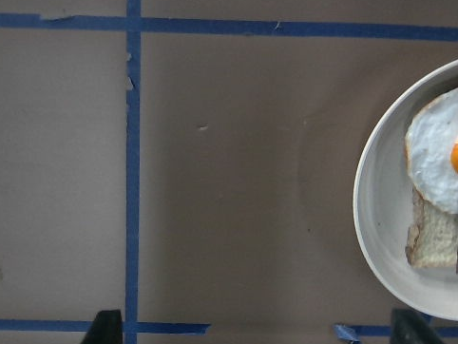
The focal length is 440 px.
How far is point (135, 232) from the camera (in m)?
0.340
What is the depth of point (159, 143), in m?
0.325
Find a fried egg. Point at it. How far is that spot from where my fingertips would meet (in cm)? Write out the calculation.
Where the fingertips would meet: at (252, 320), depth ≈ 16.0 cm
Fried egg: at (442, 132), depth ≈ 30.3 cm
Forward = object depth - fingertip depth = 30.3 - 16.0 = 14.3 cm
Right of the fingertips ≈ 14.2 cm
Down from the fingertips ≈ -7.7 cm
Total distance = √(forward² + right² + down²) = √(14.3² + 14.2² + (-7.7)²) = 21.6 cm
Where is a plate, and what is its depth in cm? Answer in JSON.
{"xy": [438, 293], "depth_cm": 34.5}
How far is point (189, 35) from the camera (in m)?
0.308
